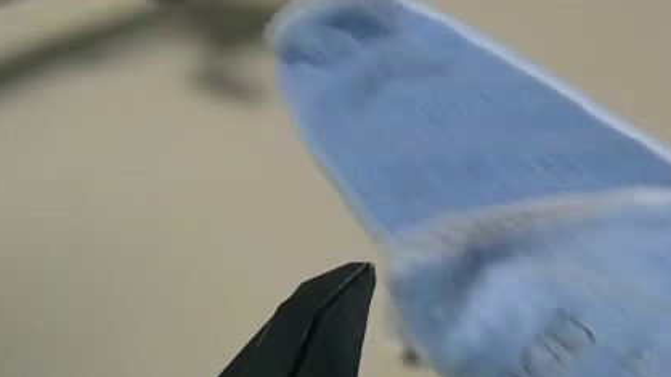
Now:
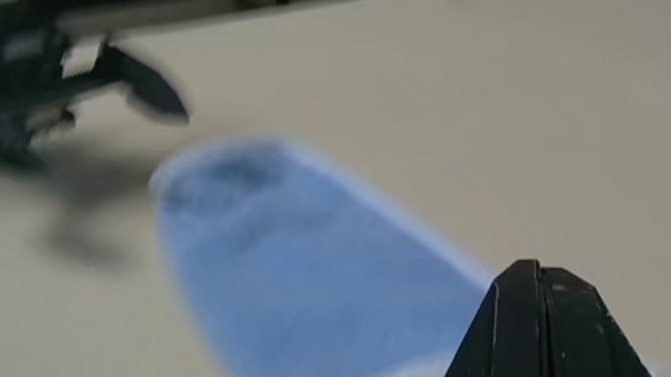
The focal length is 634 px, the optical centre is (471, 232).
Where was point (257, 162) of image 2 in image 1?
[371, 13]
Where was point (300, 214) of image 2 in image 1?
[420, 62]
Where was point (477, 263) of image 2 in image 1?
[610, 107]
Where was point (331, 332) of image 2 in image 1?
[463, 175]
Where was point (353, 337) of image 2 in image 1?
[487, 179]
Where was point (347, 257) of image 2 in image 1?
[472, 103]
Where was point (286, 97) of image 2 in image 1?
out of view
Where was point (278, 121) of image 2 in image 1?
out of view
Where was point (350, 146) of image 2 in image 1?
out of view
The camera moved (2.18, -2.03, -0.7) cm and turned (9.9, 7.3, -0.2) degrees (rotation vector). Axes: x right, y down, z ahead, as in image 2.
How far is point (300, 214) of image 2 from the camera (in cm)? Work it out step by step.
Match in image 1: (420, 62)
Lens distortion: small
Corrected for the turn = (420, 62) rotated by (-9.9, -7.3, 0.2) degrees = (340, 173)
Disparity in y = 173 - 214 = -41 px
Pixels from centre = 173 - 232 = -59 px
Depth = (focal length * move down - pixels from centre * move ahead) / disparity = (634 * (-2.03) - (-59) * (-0.7)) / (-41) = (-1287.02 - 41.3) / (-41) = -1328.32 / (-41) = 32.4 cm
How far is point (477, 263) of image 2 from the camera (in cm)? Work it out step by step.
Match in image 1: (610, 107)
Lens distortion: small
Corrected for the turn = (610, 107) rotated by (-9.9, -7.3, 0.2) degrees = (525, 220)
Disparity in x = 525 - 477 = 48 px
Pixels from centre = 525 - 471 = 54 px
Depth = (focal length * move right - pixels from centre * move ahead) / disparity = (634 * 2.18 - 54 * (-0.7)) / 48 = (1382.12 - (-37.8)) / 48 = 1419.92 / 48 = 29.6 cm
